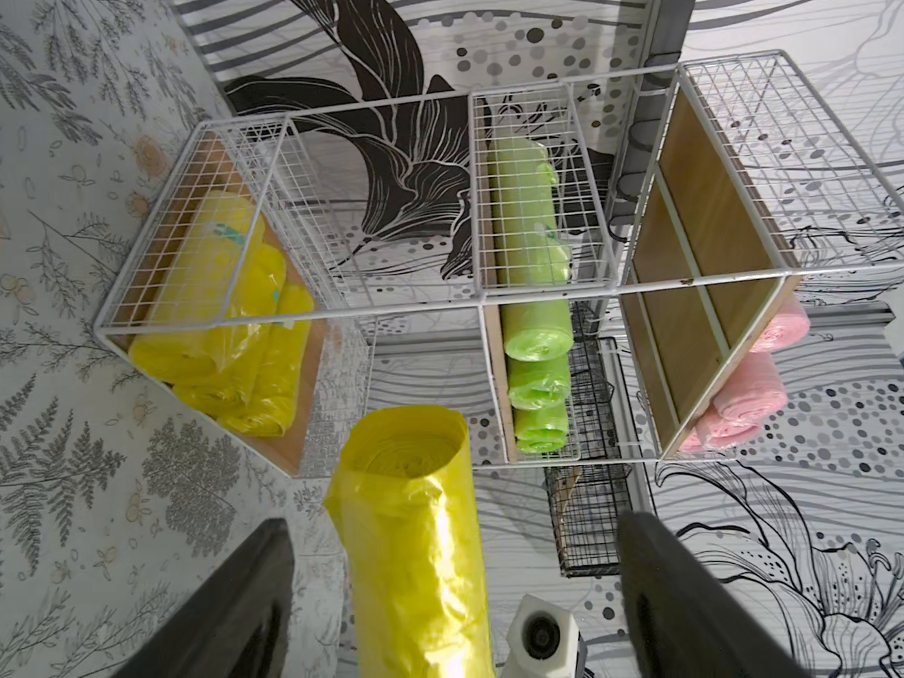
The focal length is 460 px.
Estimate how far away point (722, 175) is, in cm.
31.1
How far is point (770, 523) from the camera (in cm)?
68.7
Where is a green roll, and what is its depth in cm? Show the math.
Location: (536, 380)
Endpoints: (508, 385), (570, 380)
Span in the image = sqrt((570 - 508)^2 + (385 - 380)^2) = 62 px
True span ≈ 4.6 cm
Depth = focal length * true span / span in the image = 460 * 4.6 / 62 = 34.1 cm
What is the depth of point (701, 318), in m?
0.359
